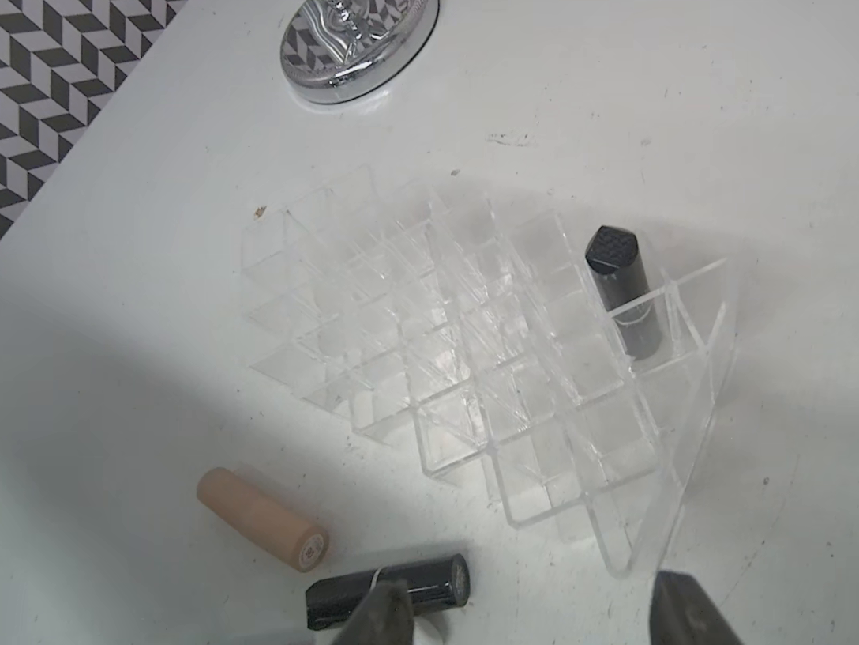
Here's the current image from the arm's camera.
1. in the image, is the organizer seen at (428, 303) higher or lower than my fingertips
In the image, the organizer seen at (428, 303) appears higher than the fingertips.
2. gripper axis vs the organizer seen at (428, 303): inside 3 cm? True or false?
False
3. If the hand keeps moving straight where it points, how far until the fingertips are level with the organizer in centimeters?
Looking down the gripper's axis, the fingertips are behind the organizer by 21.4 cm.
